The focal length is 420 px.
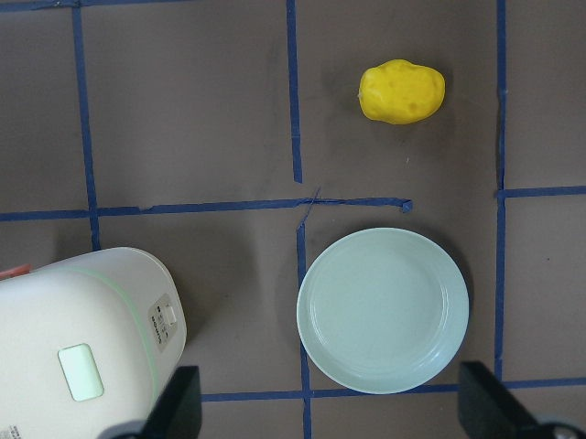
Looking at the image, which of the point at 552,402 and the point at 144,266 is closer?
the point at 144,266

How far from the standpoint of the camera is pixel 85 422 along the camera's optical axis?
0.336 meters

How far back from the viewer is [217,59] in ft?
1.583

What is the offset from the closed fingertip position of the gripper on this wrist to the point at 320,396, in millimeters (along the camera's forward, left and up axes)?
(369, -16, -165)

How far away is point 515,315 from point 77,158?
0.559 m

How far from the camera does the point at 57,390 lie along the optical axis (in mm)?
331

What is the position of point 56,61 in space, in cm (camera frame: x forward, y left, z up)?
(48.3, 27.8, 17.8)

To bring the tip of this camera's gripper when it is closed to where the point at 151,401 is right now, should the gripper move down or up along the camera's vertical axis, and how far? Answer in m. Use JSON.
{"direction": "down", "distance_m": 0.099}

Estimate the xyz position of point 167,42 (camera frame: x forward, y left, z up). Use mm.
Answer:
(480, 149, 198)

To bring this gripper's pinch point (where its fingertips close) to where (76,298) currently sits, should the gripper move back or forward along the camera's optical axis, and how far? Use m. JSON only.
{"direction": "forward", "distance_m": 0.173}

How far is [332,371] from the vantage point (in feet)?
1.648

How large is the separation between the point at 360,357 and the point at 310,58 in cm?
35.8

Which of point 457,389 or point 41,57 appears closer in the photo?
point 41,57

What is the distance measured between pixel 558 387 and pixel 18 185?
0.704 m

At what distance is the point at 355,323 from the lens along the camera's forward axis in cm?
50.9

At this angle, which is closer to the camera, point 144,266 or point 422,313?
point 144,266

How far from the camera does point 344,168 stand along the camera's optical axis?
1.629 feet

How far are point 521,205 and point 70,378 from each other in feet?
1.621

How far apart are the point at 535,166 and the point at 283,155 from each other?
0.295m

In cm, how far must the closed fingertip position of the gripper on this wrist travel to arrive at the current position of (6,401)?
30.9

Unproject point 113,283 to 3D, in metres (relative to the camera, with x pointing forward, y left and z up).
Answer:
(0.359, 0.158, -0.057)

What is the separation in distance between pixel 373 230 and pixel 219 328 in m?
0.223

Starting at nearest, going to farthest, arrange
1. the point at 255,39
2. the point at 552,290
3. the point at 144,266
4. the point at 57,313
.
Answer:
1. the point at 57,313
2. the point at 144,266
3. the point at 255,39
4. the point at 552,290

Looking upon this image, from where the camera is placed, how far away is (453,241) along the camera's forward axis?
0.506 meters

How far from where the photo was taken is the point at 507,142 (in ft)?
1.613

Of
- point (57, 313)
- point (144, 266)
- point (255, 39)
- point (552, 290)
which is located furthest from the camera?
point (552, 290)

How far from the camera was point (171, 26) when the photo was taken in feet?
1.569
